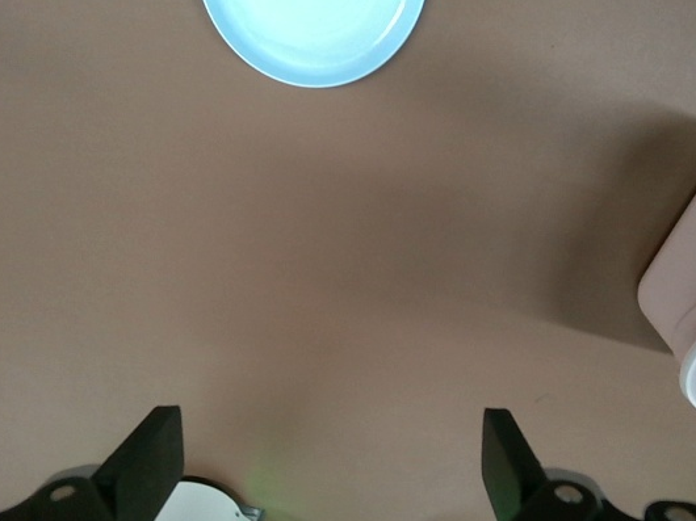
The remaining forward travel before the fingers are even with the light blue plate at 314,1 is 28.2 cm.
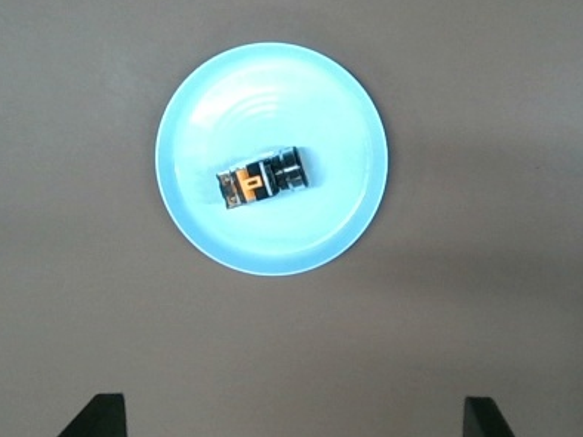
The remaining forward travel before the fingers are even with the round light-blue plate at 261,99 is 31.1 cm.
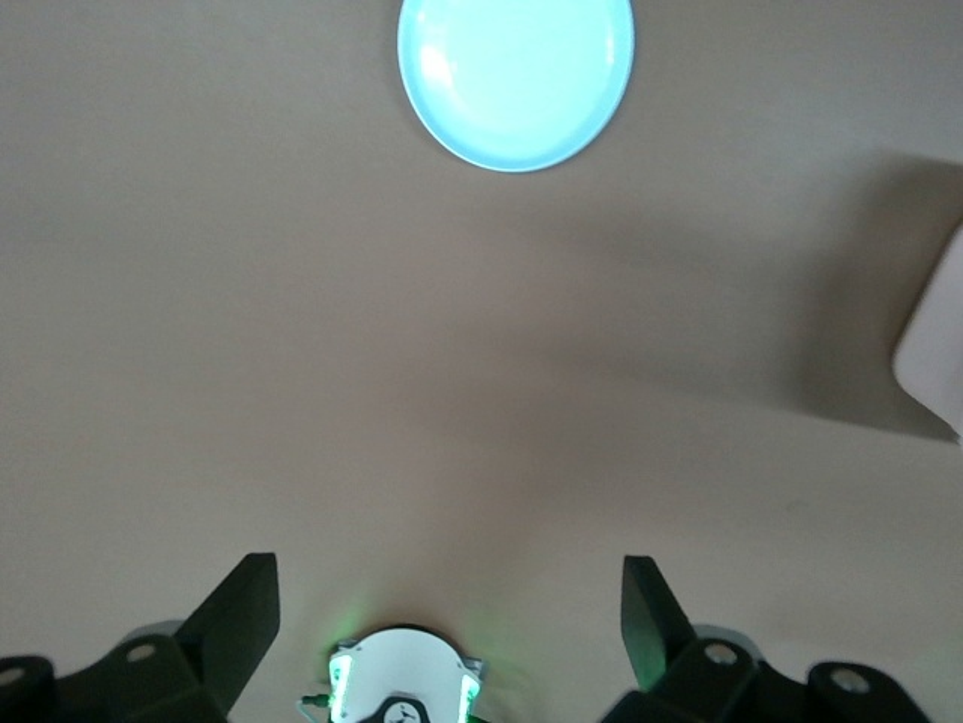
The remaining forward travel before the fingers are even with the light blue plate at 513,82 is 34.0 cm.
